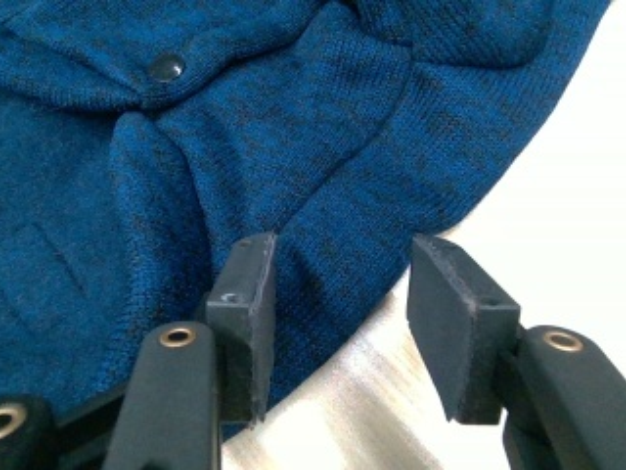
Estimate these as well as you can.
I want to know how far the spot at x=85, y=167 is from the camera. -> ~133 millimetres.
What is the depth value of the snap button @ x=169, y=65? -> ~135 millimetres.
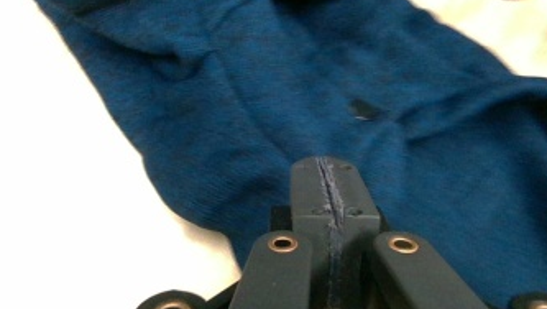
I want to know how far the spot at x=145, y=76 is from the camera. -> ~190 millimetres.
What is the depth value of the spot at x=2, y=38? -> ~199 millimetres.
